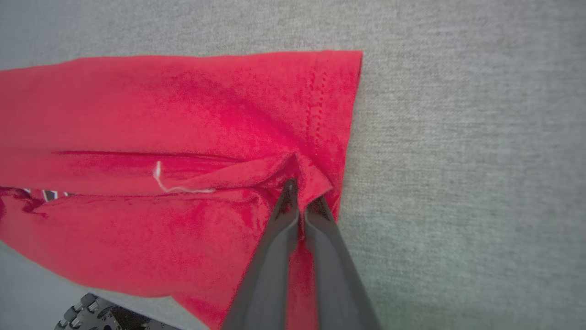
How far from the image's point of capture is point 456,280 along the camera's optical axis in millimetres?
85

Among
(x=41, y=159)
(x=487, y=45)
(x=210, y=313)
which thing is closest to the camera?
(x=487, y=45)

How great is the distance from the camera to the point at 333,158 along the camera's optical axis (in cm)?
9.8

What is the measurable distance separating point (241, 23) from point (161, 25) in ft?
0.187

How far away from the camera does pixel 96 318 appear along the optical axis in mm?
350

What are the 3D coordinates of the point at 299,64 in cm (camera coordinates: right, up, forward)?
(0.3, 4.3, 9.9)

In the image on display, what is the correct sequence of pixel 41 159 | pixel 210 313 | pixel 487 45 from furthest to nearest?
pixel 41 159 → pixel 210 313 → pixel 487 45

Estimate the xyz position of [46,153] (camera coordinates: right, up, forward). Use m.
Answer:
(-0.175, 0.007, 0.153)

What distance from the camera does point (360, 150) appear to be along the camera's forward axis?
0.320 feet

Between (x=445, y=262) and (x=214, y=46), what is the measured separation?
0.150 meters

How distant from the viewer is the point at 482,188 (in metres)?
0.083

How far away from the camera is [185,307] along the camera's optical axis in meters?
0.127

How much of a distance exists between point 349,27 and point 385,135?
5.2 centimetres

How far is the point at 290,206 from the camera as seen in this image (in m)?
0.090

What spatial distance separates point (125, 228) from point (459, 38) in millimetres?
197

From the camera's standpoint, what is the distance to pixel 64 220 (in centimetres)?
14.9

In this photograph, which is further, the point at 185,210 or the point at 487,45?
the point at 185,210

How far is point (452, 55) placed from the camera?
3.49 inches

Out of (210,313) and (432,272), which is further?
(210,313)

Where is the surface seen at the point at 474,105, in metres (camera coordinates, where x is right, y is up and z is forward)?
(0.071, 0.023, 0.085)

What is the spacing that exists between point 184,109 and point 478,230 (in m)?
0.145

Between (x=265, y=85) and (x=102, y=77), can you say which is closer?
(x=265, y=85)
